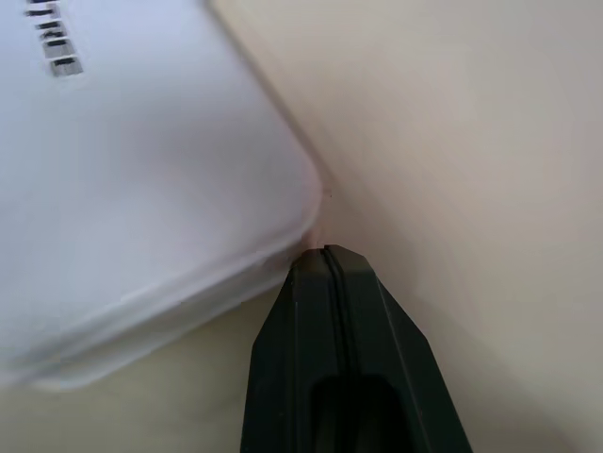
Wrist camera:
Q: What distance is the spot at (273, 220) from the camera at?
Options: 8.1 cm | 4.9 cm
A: 8.1 cm
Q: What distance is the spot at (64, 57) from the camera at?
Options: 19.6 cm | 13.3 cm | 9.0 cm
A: 9.0 cm
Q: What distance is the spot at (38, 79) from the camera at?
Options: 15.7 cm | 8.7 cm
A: 8.7 cm
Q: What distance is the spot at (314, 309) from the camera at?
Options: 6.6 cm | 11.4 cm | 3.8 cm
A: 6.6 cm
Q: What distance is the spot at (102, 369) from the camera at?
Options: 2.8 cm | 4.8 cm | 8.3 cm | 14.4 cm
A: 8.3 cm
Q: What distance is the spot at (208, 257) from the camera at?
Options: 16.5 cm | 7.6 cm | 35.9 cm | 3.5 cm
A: 7.6 cm
